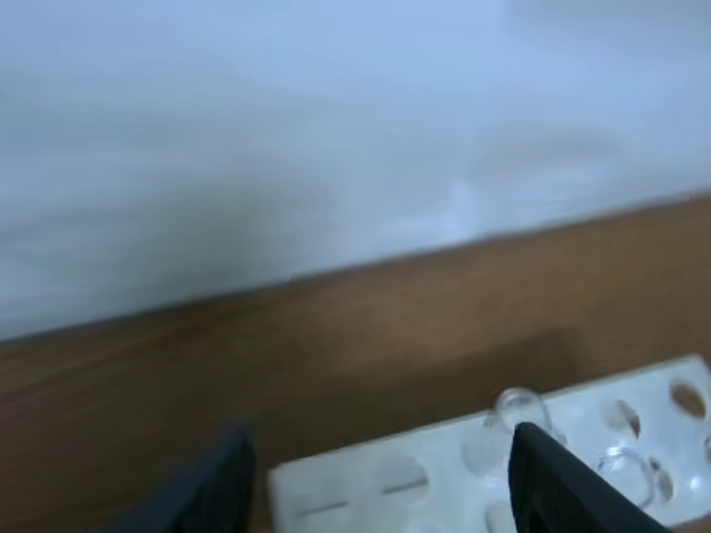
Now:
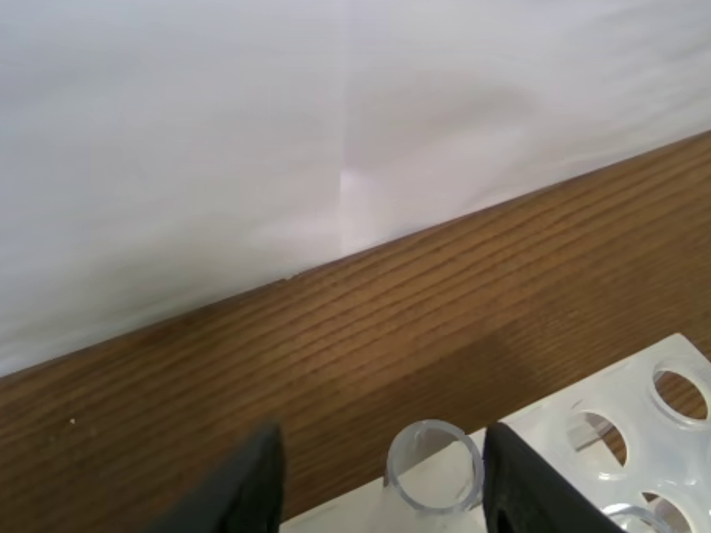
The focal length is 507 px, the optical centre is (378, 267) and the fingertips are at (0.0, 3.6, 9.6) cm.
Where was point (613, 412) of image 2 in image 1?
[636, 403]
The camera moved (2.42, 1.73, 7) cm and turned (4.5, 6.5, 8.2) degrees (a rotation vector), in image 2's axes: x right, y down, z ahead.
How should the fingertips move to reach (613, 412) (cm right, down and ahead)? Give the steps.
In image 1: (636, 403)
Lens distortion: small, but the point shifts too little to triangulate reliably
Depth by eye ≈ 13.2 cm
Right of the camera = (x - centre x) * depth / focal length = (613 - 378) * 13.2 / 507 = 6.1 cm
Down from the camera = (y - centre y) * depth / focal length = (412 - 267) * 13.2 / 507 = 3.8 cm
From the fingertips = (right, down, depth) - fingertips = (6.1, 3.8, 13.2) - (0.0, 3.6, 9.6) = (6.1, 0.2, 3.6) cm
Between the fingers? no
